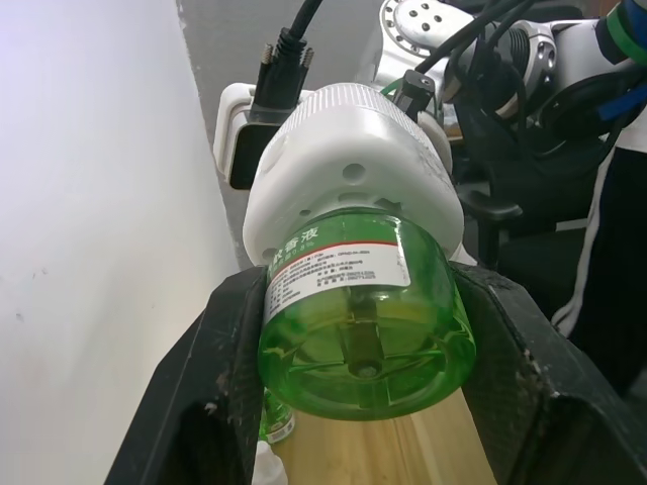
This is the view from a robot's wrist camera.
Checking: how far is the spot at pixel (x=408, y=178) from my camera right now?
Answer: I'd say 8.9 cm.
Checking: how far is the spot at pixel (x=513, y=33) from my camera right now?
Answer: I'd say 26.7 cm.
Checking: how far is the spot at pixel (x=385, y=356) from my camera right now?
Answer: I'd say 7.1 cm.
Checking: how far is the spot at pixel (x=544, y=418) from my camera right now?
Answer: I'd say 5.8 cm.
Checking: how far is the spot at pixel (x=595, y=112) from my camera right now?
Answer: I'd say 25.6 cm.
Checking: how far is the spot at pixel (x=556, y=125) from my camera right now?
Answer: I'd say 27.0 cm.
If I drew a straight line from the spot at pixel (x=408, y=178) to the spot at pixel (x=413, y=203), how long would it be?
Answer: Straight line: 0.7 cm.
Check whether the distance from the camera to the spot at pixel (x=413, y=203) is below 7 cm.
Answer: No
